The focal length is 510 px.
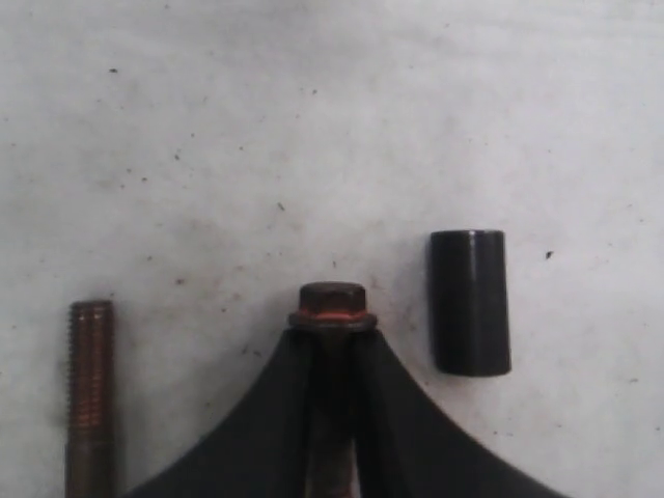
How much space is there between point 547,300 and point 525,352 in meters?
0.015

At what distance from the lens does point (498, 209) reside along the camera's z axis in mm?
136

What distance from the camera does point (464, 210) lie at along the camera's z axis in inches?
5.27

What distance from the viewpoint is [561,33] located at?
144 mm

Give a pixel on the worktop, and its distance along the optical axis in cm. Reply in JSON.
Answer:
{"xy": [312, 125], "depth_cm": 12.7}

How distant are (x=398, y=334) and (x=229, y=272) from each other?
0.045 metres

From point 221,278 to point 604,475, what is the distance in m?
0.114

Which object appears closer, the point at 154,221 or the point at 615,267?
the point at 154,221

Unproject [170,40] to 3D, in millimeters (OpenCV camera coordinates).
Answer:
(-38, -44, 121)

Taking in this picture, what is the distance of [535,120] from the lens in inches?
5.51

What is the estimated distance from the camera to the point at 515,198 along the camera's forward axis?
0.450ft

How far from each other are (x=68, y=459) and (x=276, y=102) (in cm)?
9.0

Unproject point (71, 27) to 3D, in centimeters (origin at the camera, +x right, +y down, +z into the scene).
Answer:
(-6.0, -4.5, 11.7)

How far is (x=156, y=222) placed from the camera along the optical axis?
0.385 feet

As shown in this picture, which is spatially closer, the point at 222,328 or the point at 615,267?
the point at 222,328

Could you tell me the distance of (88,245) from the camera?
4.49 inches

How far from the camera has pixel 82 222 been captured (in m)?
0.114

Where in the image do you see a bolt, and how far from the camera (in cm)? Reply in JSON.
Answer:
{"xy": [332, 303], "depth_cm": 11.0}

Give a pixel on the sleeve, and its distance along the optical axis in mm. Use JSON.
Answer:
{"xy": [469, 301], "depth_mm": 118}
